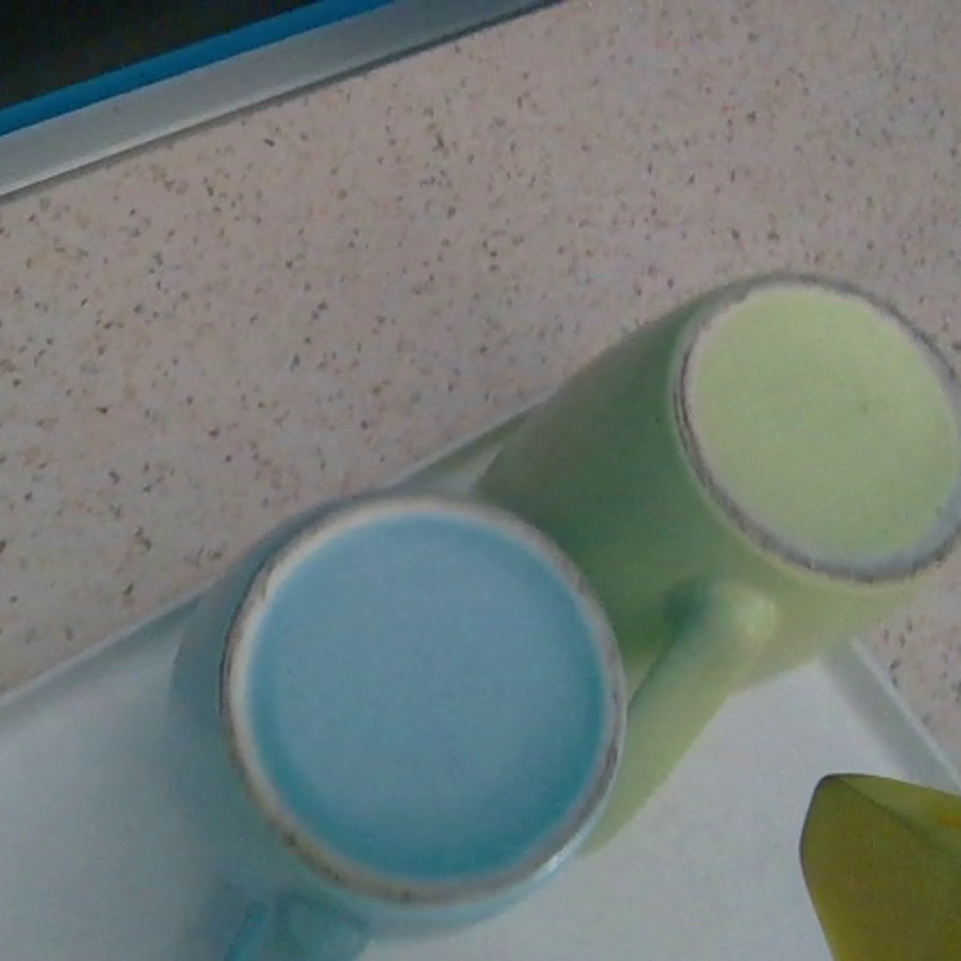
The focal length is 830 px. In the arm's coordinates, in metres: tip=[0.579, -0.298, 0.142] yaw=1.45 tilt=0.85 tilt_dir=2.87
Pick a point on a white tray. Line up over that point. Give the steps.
White tray: pixel (101, 923)
Where the gripper would land: (368, 817)
Gap right in the picture ~ -0.047 m
Gap up in the picture ~ -0.023 m
Picture right, in the arm's axes = (cos(yaw), sin(yaw)) = (cos(1.45), sin(1.45)) = (0.121, 0.993)
Picture up, in the arm's axes = (-sin(yaw), cos(yaw)) = (-0.993, 0.121)
Move = gap right * picture right + gap up * picture up = -0.047 * (0.121, 0.993) + (-0.023) * (-0.993, 0.121) = (0.017, -0.049) m
Goal = tip + move = (0.579, -0.298) + (0.017, -0.049) = (0.596, -0.347) m
Length of the move = sqrt(0.017**2 + (-0.049)**2) = 0.052 m
Lined up before moving (within 0.02 m)? 0.052 >= 0.02, so no
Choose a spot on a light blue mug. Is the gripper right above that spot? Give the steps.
Light blue mug: pixel (400, 703)
Where the gripper would land: (368, 817)
Gap right in the picture ~ 0.003 m
Gap up in the picture ~ 0.015 m
Picture right, in the arm's axes = (cos(yaw), sin(yaw)) = (cos(1.45), sin(1.45)) = (0.121, 0.993)
Picture up, in the arm's axes = (-sin(yaw), cos(yaw)) = (-0.993, 0.121)
Move = gap right * picture right + gap up * picture up = 0.003 * (0.121, 0.993) + 0.015 * (-0.993, 0.121) = (-0.015, 0.005) m
Goal = tip + move = (0.579, -0.298) + (-0.015, 0.005) = (0.564, -0.293) m
Length of the move = sqrt((-0.015)**2 + 0.005**2) = 0.016 m
Lined up (within 0.02 m)? 0.016 < 0.02, so yes
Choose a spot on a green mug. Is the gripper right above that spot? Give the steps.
Green mug: pixel (754, 470)
Where the gripper would land: (368, 817)
Gap right in the picture ~ 0.060 m
Gap up in the picture ~ 0.053 m
Picture right, in the arm's axes = (cos(yaw), sin(yaw)) = (cos(1.45), sin(1.45)) = (0.121, 0.993)
Picture up, in the arm's axes = (-sin(yaw), cos(yaw)) = (-0.993, 0.121)
Move = gap right * picture right + gap up * picture up = 0.060 * (0.121, 0.993) + 0.053 * (-0.993, 0.121) = (-0.045, 0.066) m
Goal = tip + move = (0.579, -0.298) + (-0.045, 0.066) = (0.534, -0.232) m
Length of the move = sqrt((-0.045)**2 + 0.066**2) = 0.080 m
Lined up (within 0.02 m)? 0.080 >= 0.02, so no
